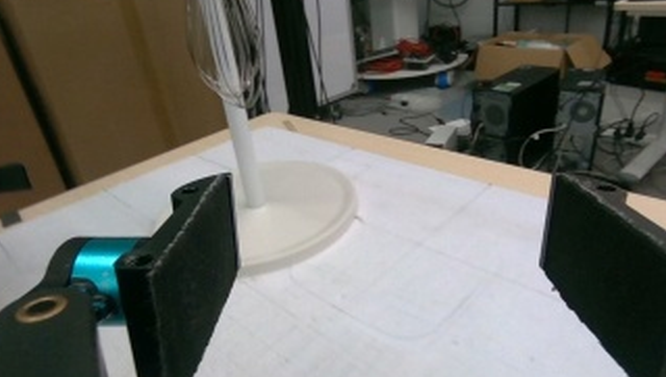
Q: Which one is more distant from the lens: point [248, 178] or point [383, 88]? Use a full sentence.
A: Between point [248, 178] and point [383, 88], the more distant from the lens is point [383, 88].
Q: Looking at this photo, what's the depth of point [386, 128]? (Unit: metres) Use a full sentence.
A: Point [386, 128] appears at a camera distance of 2.53 metres.
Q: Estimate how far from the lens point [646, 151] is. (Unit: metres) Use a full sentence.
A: Looking through the camera, point [646, 151] is about 1.70 metres away.
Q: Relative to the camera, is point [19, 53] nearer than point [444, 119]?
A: yes
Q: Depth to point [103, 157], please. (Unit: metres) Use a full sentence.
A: Point [103, 157] has a depth from the camera of 1.90 metres.
